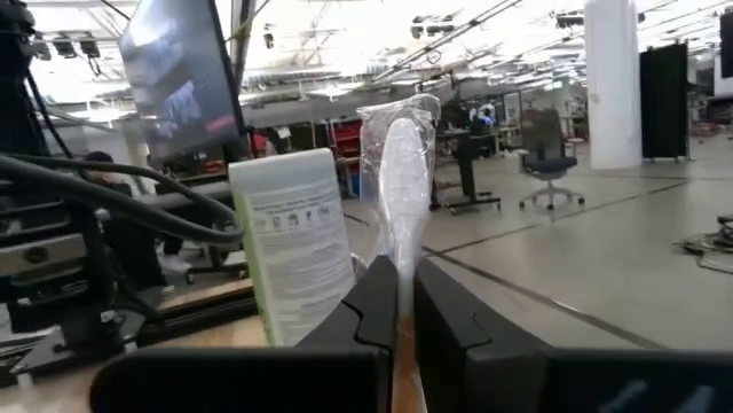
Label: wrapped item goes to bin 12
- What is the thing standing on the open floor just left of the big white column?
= An office chair
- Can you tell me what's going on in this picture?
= A dark gripper holds a slim white item in clear plastic wrap, with a large open workspace behind it.
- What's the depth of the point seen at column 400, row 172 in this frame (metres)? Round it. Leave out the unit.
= 0.1
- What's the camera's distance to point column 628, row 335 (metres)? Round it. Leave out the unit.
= 1.7
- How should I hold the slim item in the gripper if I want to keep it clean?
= Gently, leaving its plastic wrap on
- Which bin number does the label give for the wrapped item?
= The label says it goes to bin 12.
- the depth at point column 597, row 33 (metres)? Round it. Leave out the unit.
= 4.7
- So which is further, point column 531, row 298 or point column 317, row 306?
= point column 531, row 298
